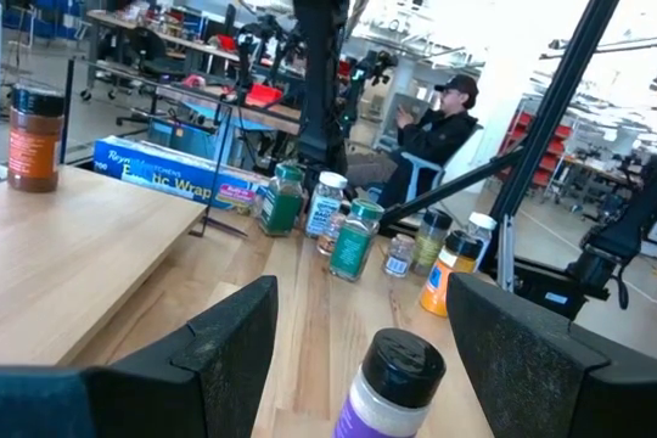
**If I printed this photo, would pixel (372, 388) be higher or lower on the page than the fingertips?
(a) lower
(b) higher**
a

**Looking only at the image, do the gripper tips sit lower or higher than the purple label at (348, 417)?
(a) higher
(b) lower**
a

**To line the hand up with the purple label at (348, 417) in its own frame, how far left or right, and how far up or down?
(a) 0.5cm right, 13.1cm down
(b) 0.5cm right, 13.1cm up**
a

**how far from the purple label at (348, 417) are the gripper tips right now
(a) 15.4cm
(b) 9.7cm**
a

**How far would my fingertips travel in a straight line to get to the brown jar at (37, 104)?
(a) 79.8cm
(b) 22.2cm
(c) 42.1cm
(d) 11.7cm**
c

